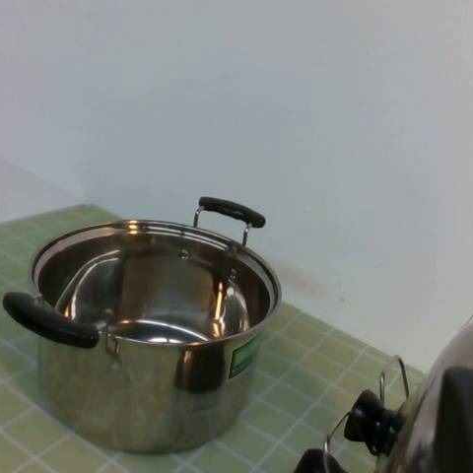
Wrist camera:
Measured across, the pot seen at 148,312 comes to twenty-two centimetres.
